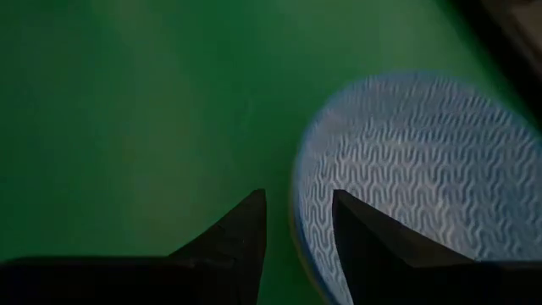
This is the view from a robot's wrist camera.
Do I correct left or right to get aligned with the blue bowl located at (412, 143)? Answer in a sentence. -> To center on the blue bowl located at (412, 143), the arm must translate right.
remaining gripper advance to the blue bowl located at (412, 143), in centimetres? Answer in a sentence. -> Measured along the approach axis, the fingertips are short of the blue bowl located at (412, 143) by 5.3 centimetres.
